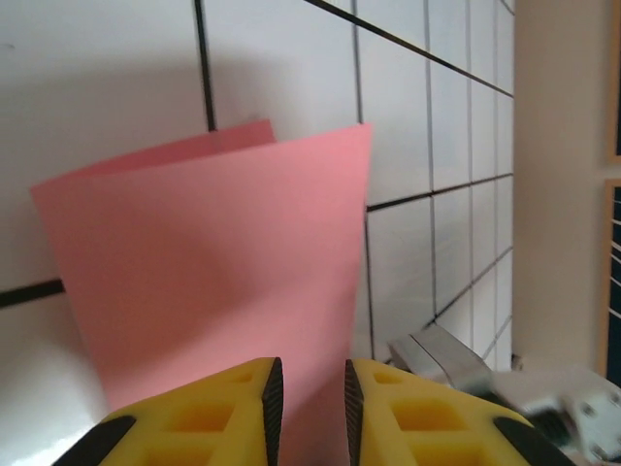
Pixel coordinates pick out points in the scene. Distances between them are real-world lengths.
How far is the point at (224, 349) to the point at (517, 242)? 572 millimetres
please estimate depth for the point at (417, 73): 264 millimetres
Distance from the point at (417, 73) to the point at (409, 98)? 23 millimetres
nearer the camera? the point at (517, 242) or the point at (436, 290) The point at (436, 290)
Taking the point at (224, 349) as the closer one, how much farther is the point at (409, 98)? 121 millimetres
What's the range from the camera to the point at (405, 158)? 253 millimetres
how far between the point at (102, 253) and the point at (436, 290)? 262 millimetres
